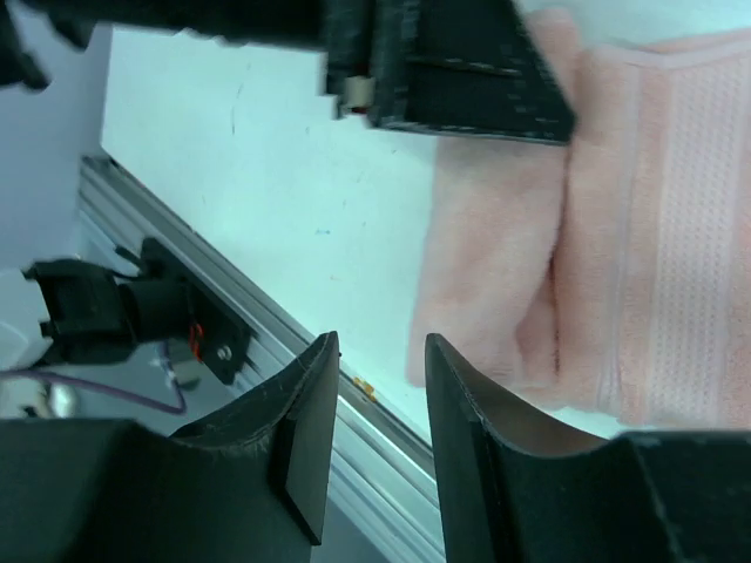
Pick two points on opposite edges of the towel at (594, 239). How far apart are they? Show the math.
Actual span: about 17.4 cm
Edge pixels: (576, 408), (616, 46)
Span in the image = sqrt((616 - 576)^2 + (408 - 46)^2) = 364 px
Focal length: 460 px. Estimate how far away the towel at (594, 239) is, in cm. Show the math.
Distance = focal length * actual span / span in the image = 460 * 17.4 / 364 = 22.0 cm
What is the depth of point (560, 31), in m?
0.21
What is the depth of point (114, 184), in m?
0.55
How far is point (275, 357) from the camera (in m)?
0.41
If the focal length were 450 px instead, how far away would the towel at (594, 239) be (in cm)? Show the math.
Distance = focal length * actual span / span in the image = 450 * 17.4 / 364 = 21.5 cm
